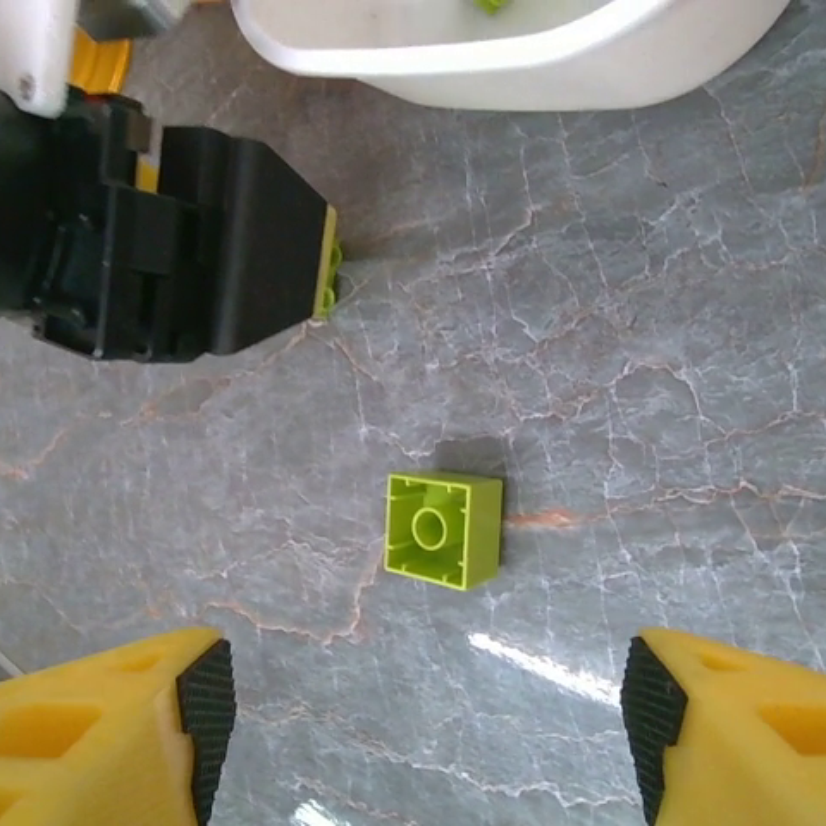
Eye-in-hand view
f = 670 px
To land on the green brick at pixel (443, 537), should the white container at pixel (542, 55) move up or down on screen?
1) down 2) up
1
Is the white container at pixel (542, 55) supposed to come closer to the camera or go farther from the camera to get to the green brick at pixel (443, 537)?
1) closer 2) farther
2
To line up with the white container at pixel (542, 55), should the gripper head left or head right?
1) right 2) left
1
